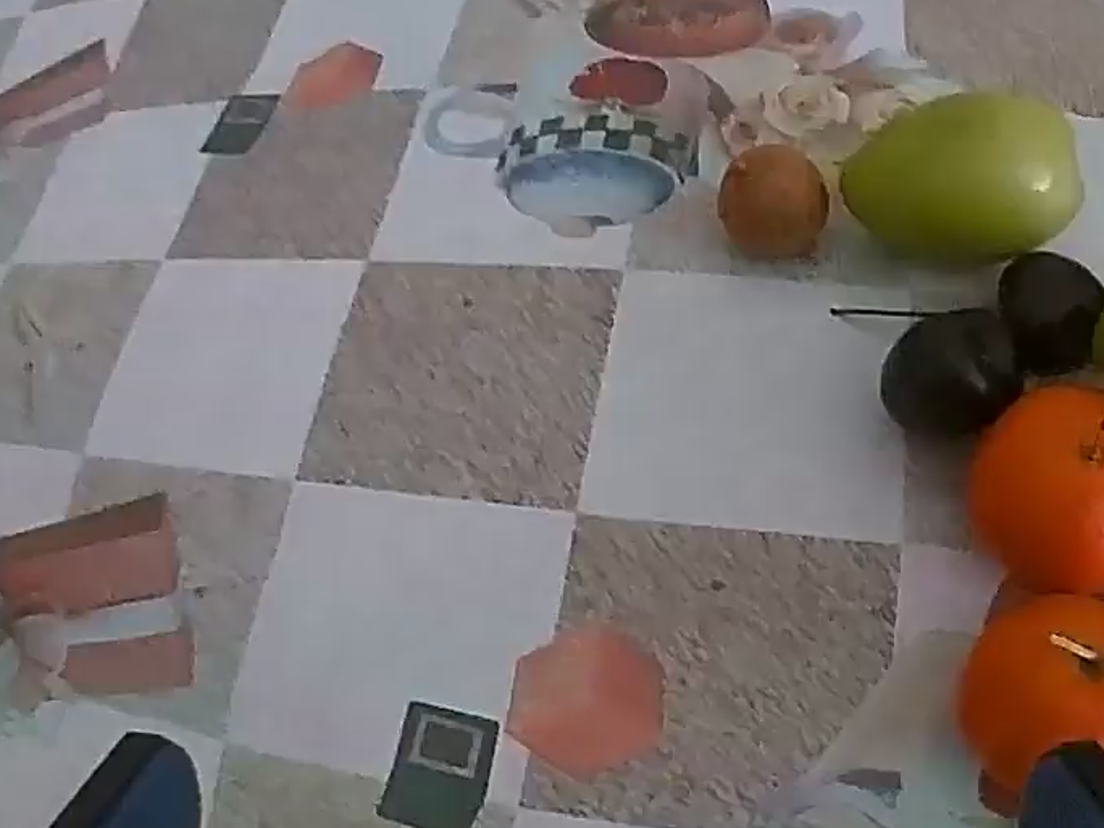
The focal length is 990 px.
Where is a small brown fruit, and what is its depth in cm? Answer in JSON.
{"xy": [767, 191], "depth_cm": 21.0}
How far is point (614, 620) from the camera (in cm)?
19.4
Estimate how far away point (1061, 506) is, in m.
0.16
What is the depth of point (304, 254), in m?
0.25
